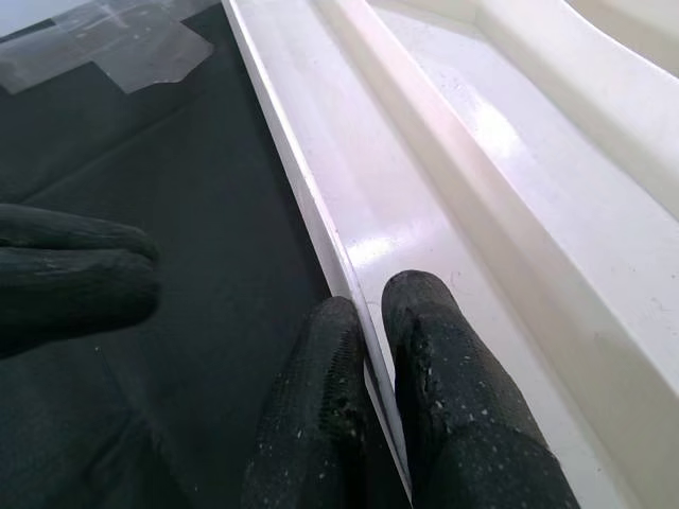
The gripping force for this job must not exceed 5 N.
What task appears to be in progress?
Gripping a raised edge
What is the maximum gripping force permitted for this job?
The maximum gripping force permitted is 5 N.
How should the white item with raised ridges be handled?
It should be held firmly but gently by its rim, so that it does not bend or slip.
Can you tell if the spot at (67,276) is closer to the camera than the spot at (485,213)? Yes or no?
yes
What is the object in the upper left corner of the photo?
It is a piece of translucent, plastic-like material resembling tape or film.
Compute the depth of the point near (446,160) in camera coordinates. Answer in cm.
18.7 centimetres
